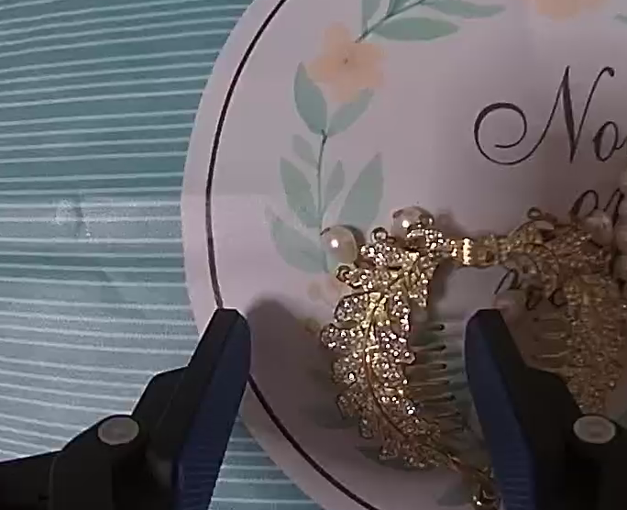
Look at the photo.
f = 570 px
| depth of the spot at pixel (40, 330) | 0.140 meters |
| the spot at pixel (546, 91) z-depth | 0.136 meters |
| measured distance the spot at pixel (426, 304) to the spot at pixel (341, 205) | 0.032 meters |
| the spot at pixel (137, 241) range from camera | 0.140 meters |
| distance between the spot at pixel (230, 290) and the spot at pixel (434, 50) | 0.081 meters |
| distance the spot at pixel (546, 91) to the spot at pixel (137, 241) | 0.114 meters |
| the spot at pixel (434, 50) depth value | 0.139 meters |
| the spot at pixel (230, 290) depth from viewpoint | 0.138 meters |
